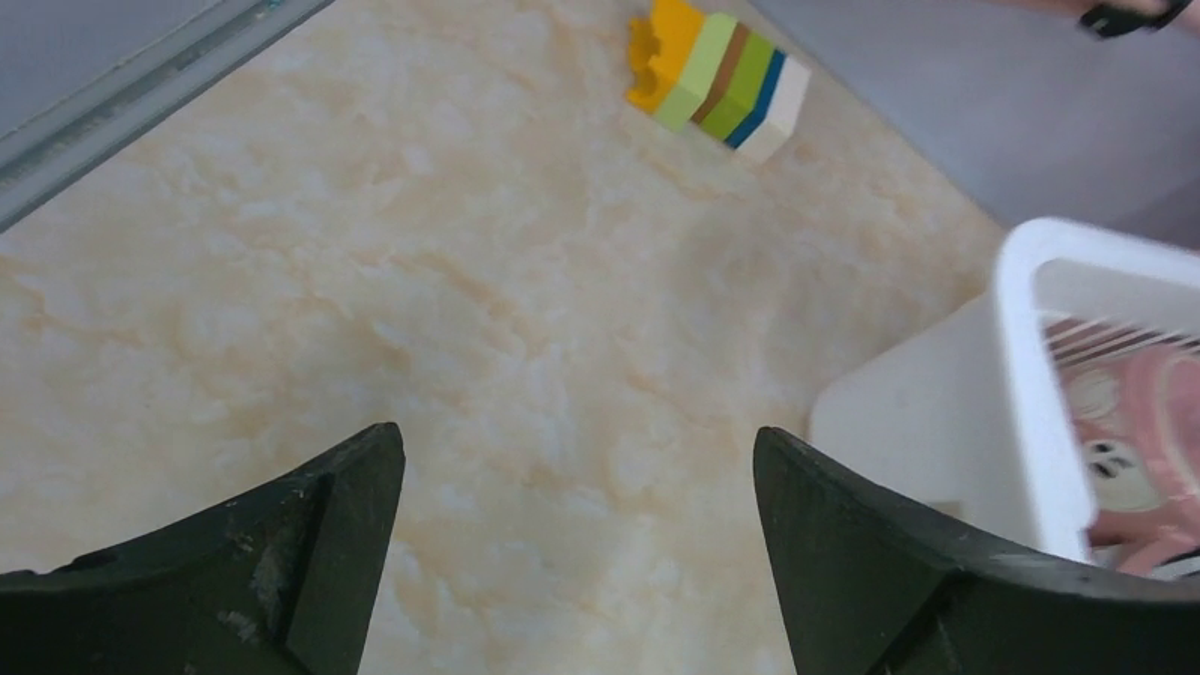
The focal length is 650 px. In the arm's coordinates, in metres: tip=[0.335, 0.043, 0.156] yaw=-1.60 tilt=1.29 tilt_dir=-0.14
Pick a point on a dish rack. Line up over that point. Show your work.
Dish rack: at (945, 421)
Where the gripper would land: (445, 530)
Gap right in the image ≈ 0.171 m
Gap up in the image ≈ 0.038 m
Image right, in the arm's axes = (cos(yaw), sin(yaw)) = (cos(-1.60), sin(-1.60)) = (-0.029, -1.000)
Image up, in the arm's axes = (-sin(yaw), cos(yaw)) = (1.000, -0.029)
Move = gap right × image right + gap up × image up = 0.171 × (-0.029, -1.000) + 0.038 × (1.000, -0.029) = (0.033, -0.172) m
Target = tip + move = (0.335, 0.043) + (0.033, -0.172) = (0.368, -0.129) m
Length of the move = √(0.033² + (-0.172)²) = 0.175 m
Already lined up (within 0.02 m)? 0.175 ≥ 0.02, so no
